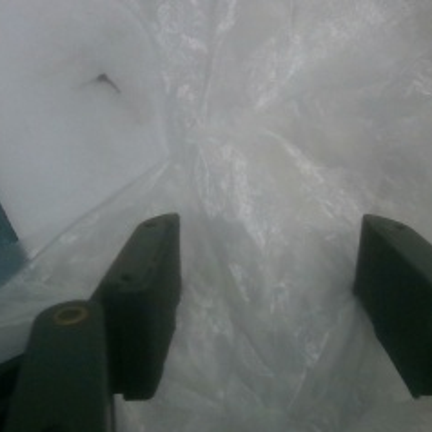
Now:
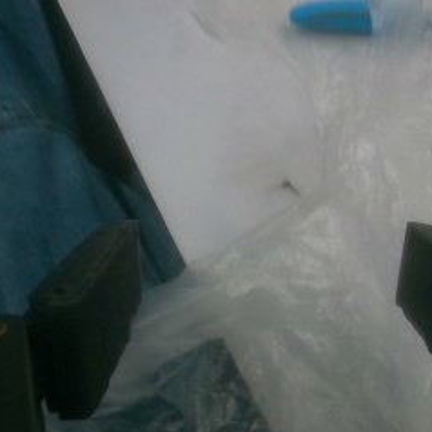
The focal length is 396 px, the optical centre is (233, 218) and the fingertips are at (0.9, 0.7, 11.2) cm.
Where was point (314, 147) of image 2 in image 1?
[136, 35]
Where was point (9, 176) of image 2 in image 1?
out of view
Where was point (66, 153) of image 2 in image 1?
out of view
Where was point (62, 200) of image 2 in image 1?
out of view
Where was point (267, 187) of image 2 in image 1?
[80, 82]
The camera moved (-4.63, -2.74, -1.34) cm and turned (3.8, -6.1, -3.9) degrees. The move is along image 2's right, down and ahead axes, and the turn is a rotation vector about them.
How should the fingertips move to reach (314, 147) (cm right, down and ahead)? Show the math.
Match in image 1: (136, 35)
Lens distortion: small
With the camera's turn undone = (136, 35) rotated by (-3.8, 6.1, 3.9) degrees = (193, 64)
Parallax in x = 193 - 314 = -121 px
Pixels from centre = 193 - 233 = -40 px
Depth = (focal length * move right - pixels from centre * move ahead) / parallax = (396 * (-4.63) - (-40) * (-1.34)) / (-121) = (-1833.48 - 53.6) / (-121) = -1887.08 / (-121) = 15.6 cm
Right of the camera = (x - centre x) * depth / focal length = (314 - 233) * 15.6 / 396 = 3.2 cm
Down from the camera = (y - centre y) * depth / focal length = (147 - 218) * 15.6 / 396 = -2.8 cm
From the fingertips = (right, down, depth) - fingertips = (3.2, -2.8, 15.6) - (0.9, 0.7, 11.2) = (2.3, -3.5, 4.4) cm
Between the fingers? no
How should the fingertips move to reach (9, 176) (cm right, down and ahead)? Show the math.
Match in image 1: out of view, so can't triangulate
Depth by eye ≈ 19.7 cm
Right of the camera = (x - centre x) * depth / focal length = (9 - 233) * 19.7 / 396 = -11.1 cm
Down from the camera = (y - centre y) * depth / focal length = (176 - 218) * 19.7 / 396 = -2.1 cm
From the fingertips = (right, down, depth) - fingertips = (-11.1, -2.1, 19.7) - (0.9, 0.7, 11.2) = (-12.0, -2.8, 8.5) cm
Between the fingers? no
